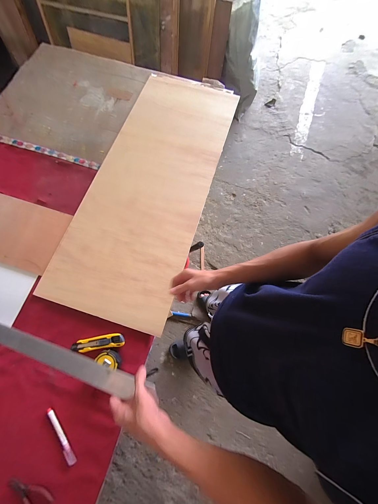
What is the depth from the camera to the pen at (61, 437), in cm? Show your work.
Opposite edges: (49, 408), (73, 465)
Actual size parallel to the image plane ≈ 15.7 cm
Size in pixels = √((73 − 49)² + (465 − 408)²) = 62 px
Focal length ≈ 190 px
Depth = focal length × actual size / size in pixels = 190 × 15.7 / 62 = 48.1 cm
